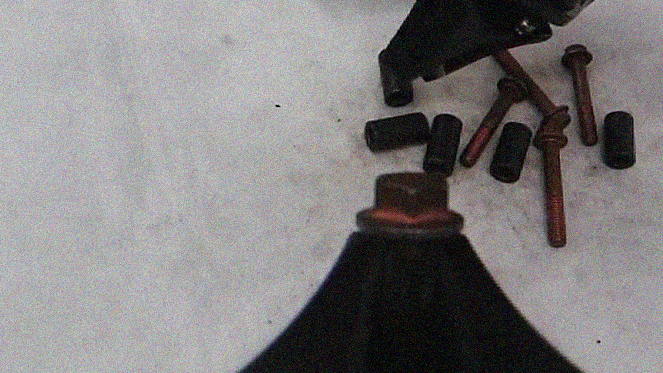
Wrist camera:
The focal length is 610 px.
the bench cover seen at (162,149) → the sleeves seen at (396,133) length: 12 cm.
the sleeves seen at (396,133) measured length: 4 cm.
